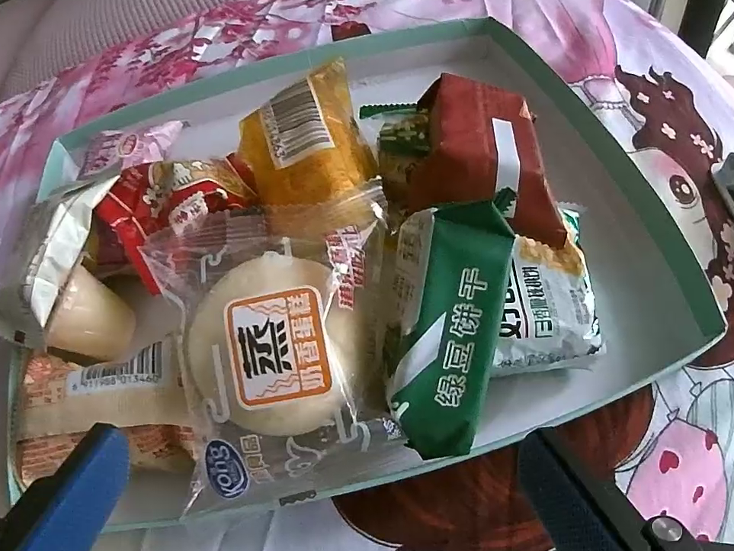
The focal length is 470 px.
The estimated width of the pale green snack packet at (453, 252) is 0.032 meters.
